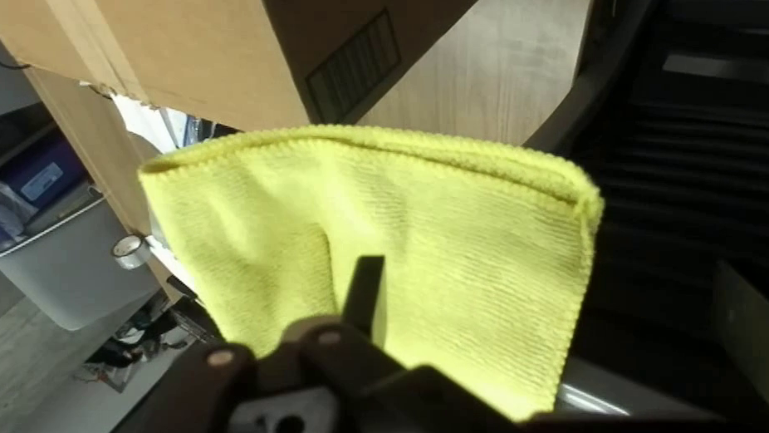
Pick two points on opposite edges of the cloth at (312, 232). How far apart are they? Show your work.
Actual size ≈ 14.5 cm
Edges: (145, 191), (582, 299)
Apparent size = sqrt((582 - 145)^2 + (299 - 191)^2) = 450 px
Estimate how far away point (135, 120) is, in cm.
109.0
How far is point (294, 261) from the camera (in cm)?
23.2
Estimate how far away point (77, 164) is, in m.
3.15
